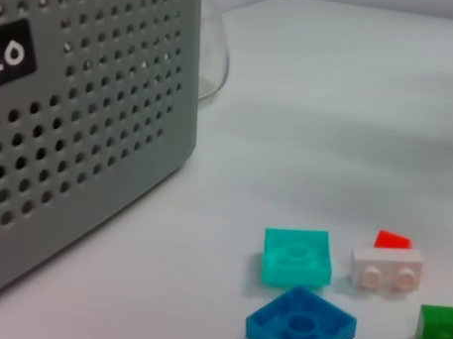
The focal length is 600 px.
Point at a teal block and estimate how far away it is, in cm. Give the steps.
Position in the image: (295, 257)
Opposite edges: (262, 258), (330, 258)
Apparent size = 330 - 262 = 68 px
Actual size ≈ 3.2 cm
Depth = focal length · actual size / apparent size = 600 · 3.2 / 68 = 28.2 cm
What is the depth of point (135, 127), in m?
0.314
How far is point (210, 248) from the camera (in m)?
0.305
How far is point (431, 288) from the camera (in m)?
0.284
